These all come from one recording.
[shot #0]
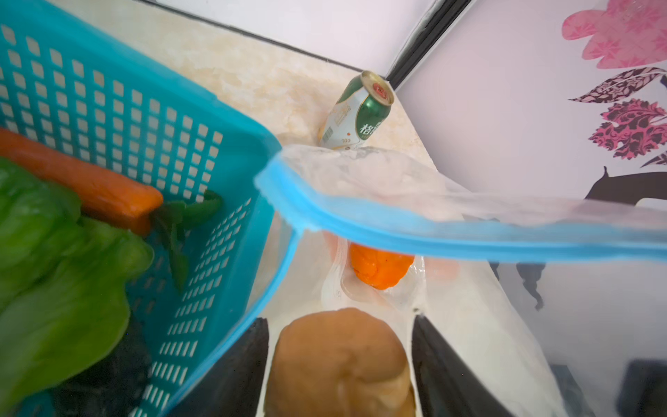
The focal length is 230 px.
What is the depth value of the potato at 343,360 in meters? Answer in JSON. {"answer_m": 0.082}
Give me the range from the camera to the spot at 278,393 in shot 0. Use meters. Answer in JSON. {"answer_m": 0.078}
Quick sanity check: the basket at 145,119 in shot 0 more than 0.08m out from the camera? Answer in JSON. {"answer": true}
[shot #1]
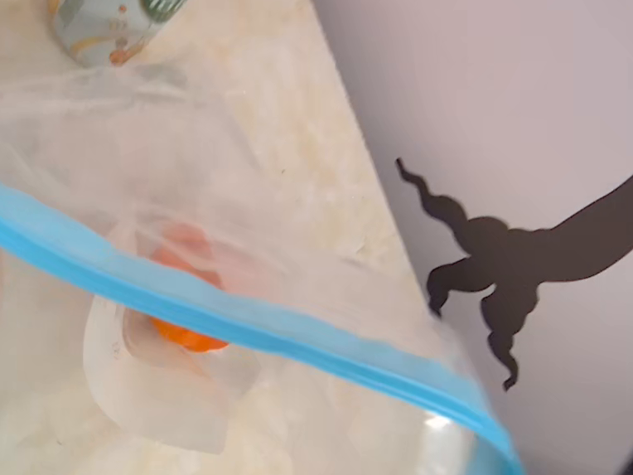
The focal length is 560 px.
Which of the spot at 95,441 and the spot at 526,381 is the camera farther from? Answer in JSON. {"answer": "spot at 526,381"}
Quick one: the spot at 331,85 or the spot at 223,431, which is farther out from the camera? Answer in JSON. {"answer": "spot at 331,85"}
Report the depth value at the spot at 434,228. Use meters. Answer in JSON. {"answer_m": 0.654}
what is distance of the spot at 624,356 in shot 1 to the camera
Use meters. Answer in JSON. {"answer_m": 0.590}
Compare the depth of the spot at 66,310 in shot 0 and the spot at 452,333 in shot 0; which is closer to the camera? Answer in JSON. {"answer": "spot at 66,310 in shot 0"}
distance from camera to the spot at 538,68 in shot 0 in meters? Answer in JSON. {"answer_m": 0.447}
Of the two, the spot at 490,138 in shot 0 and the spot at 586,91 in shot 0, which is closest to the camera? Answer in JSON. {"answer": "spot at 586,91 in shot 0"}
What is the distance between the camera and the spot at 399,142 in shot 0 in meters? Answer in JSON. {"answer_m": 0.506}
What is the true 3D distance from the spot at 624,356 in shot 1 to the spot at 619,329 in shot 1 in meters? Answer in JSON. {"answer_m": 0.023}
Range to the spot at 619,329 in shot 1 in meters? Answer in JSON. {"answer_m": 0.590}
